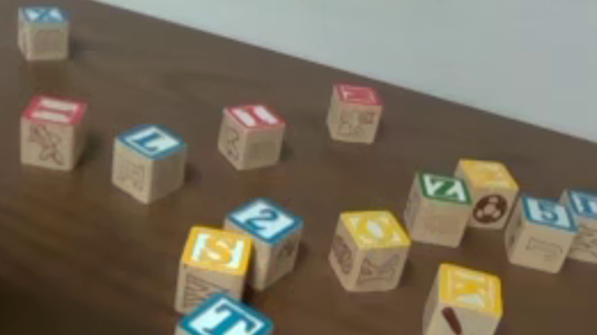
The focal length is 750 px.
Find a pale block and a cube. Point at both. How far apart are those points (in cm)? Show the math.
Pale block: pixel (373, 242), depth ≈ 37.6 cm
Cube: pixel (260, 219), depth ≈ 37.3 cm
Gap in the image plane ≈ 5.8 cm
Depth gap = 37.6 - 37.3 = 0.3 cm
Total distance = √(gap in the image plane² + depth gap²) = √(5.8² + 0.3²) = 5.8 cm
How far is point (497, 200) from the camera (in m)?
0.440
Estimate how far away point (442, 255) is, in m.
0.429
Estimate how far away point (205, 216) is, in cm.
42.0
